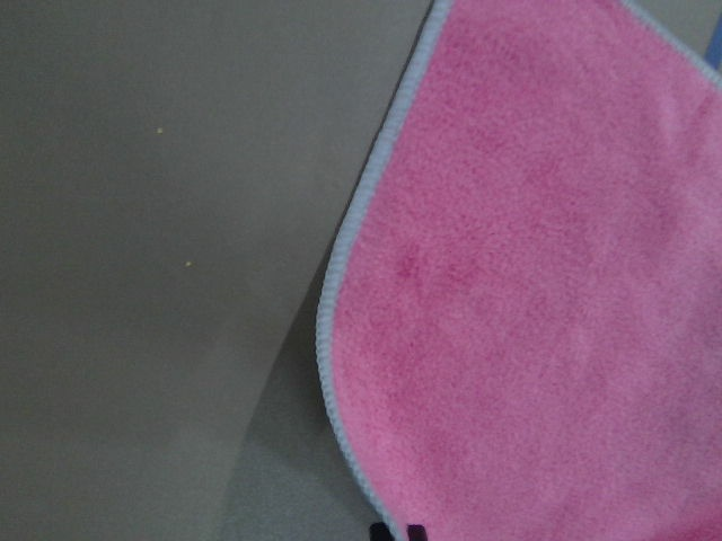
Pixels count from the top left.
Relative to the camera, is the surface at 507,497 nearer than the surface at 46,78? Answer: nope
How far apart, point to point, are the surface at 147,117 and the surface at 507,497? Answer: approximately 212 millimetres
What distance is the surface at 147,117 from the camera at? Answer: approximately 168 millimetres
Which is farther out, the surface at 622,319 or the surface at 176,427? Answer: the surface at 622,319
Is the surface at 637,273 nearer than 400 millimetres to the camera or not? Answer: yep
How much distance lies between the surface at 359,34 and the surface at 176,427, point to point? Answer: approximately 153 millimetres
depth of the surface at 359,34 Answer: approximately 188 millimetres
